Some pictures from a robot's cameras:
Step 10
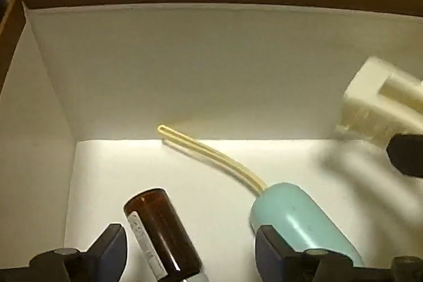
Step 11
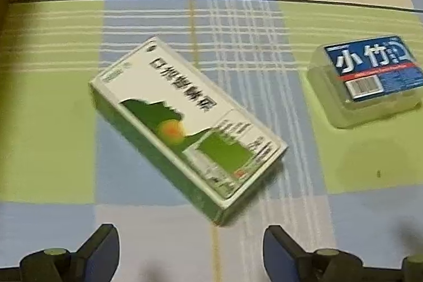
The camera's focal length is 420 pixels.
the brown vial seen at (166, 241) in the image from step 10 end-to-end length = 48 mm
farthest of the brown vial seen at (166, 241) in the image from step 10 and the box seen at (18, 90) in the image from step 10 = the brown vial
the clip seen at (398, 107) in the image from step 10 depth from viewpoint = 160 mm
